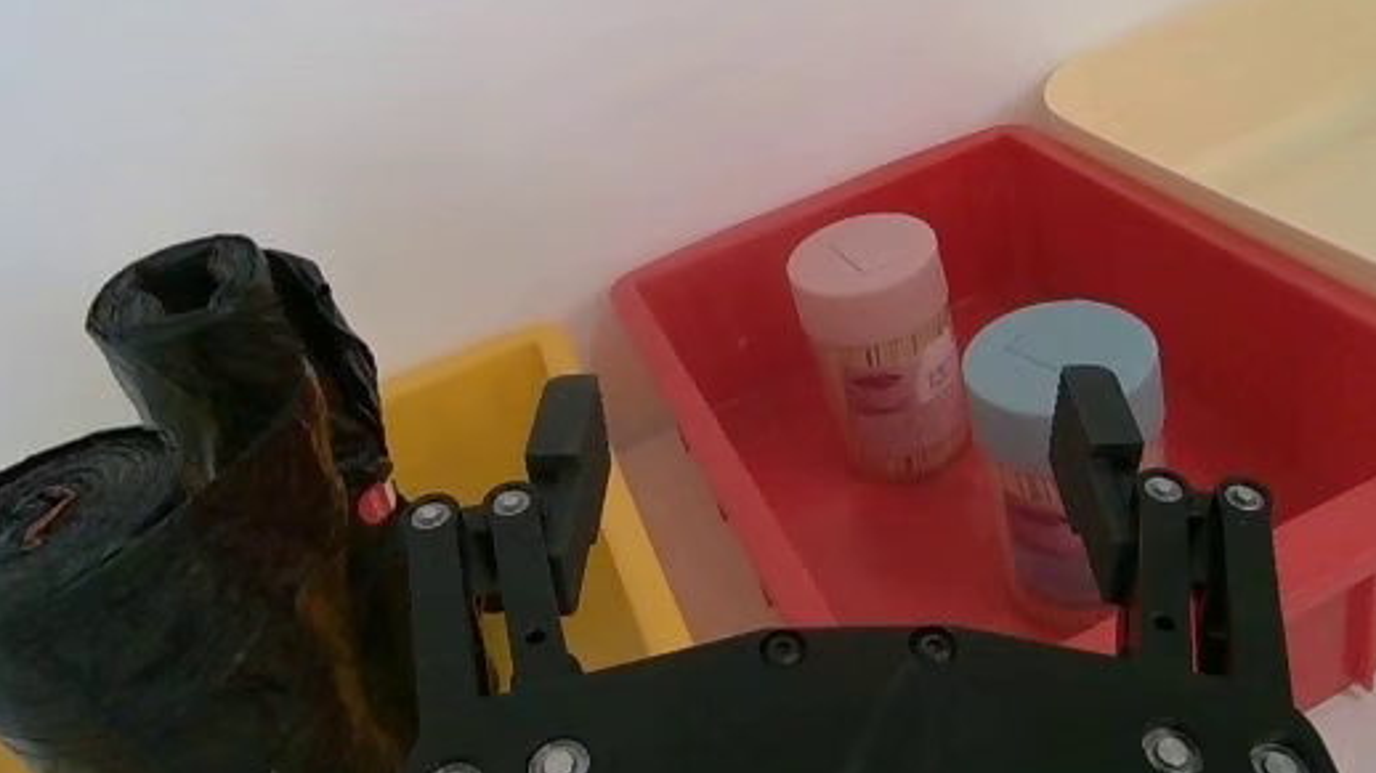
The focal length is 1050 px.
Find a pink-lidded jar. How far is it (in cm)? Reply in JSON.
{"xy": [869, 288], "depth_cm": 33.1}
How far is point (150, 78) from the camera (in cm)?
32.7
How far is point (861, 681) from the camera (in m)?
0.11
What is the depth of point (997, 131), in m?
0.43
